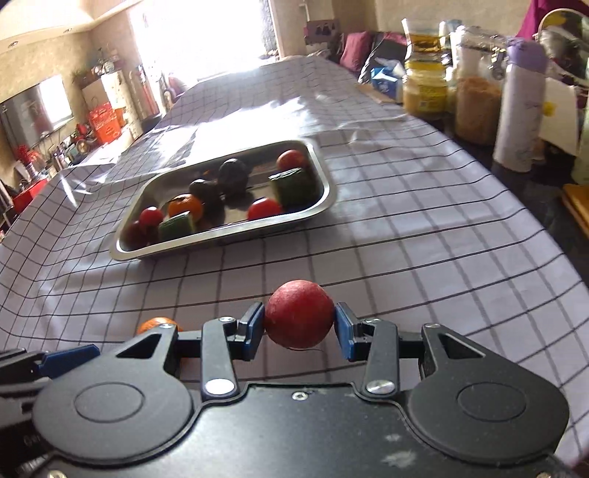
How far is the point at x=283, y=53 from where the picture was taken?
A) 5.294 m
B) 8.524 m
C) 3.288 m
-> C) 3.288 m
Which object lies further away from the lens, the dull red apple located at x=299, y=318 or the point at x=135, y=35?
A) the point at x=135, y=35
B) the dull red apple located at x=299, y=318
-> A) the point at x=135, y=35
Depth estimate for the point at x=358, y=122, please.
A) 0.439 m
B) 0.207 m
C) 1.973 m
D) 0.931 m
-> A) 0.439 m
From this vantage point, how far off is the point at x=432, y=252?
A) 0.220 m
B) 0.111 m
-> A) 0.220 m
Okay, the point at x=441, y=291 versus the point at x=406, y=172: which one's closer to the camera?
A) the point at x=441, y=291
B) the point at x=406, y=172
-> A) the point at x=441, y=291
